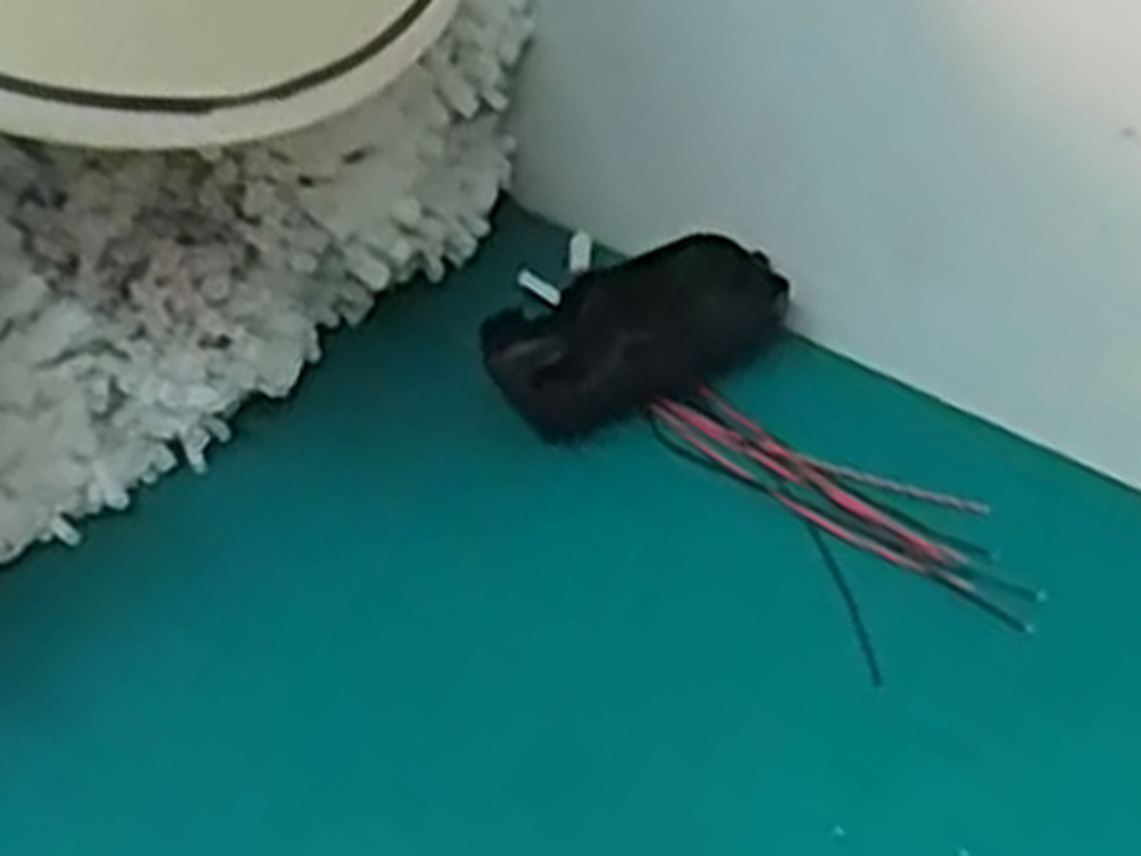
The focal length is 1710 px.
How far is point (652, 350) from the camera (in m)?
0.60
